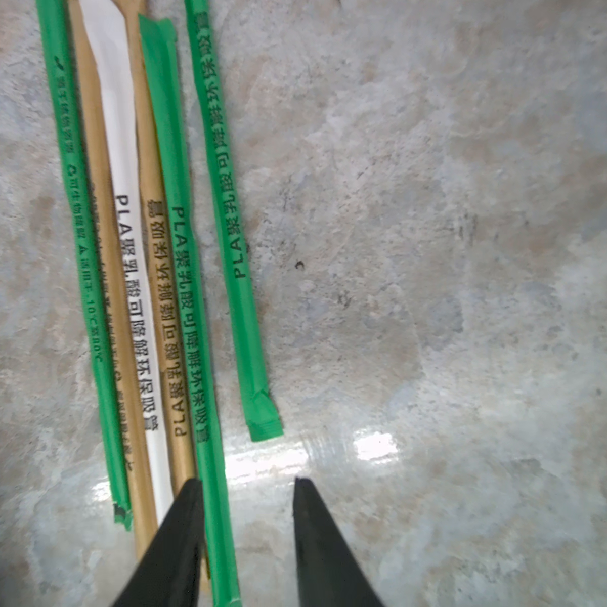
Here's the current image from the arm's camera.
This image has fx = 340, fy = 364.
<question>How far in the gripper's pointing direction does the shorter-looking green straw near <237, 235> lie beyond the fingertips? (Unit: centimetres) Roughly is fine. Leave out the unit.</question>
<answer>7</answer>
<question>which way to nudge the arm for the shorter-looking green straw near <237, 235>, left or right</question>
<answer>left</answer>
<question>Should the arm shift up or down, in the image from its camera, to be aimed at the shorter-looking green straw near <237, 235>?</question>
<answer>up</answer>
